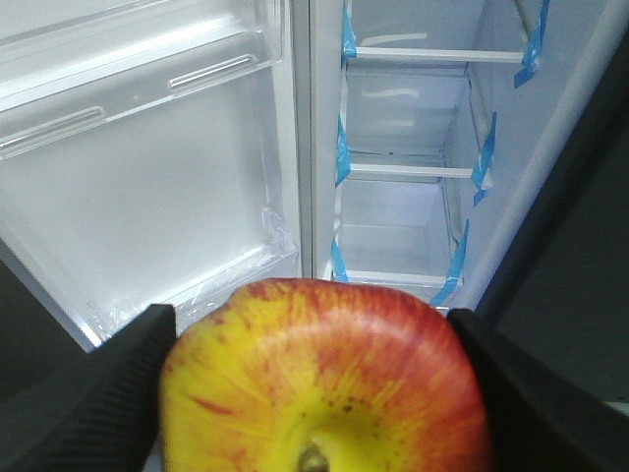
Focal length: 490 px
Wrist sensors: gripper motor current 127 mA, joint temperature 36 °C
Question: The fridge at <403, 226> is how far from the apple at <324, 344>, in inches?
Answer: roughly 45.3 inches

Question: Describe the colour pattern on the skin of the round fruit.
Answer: Red and yellow streaks and patches

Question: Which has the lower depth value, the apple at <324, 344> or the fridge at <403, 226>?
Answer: The apple is nearer.

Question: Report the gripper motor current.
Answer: 127 mA

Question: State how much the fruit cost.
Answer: Can't tell from the photo

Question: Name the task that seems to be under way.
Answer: Putting an apple in the fridge, or taking it out

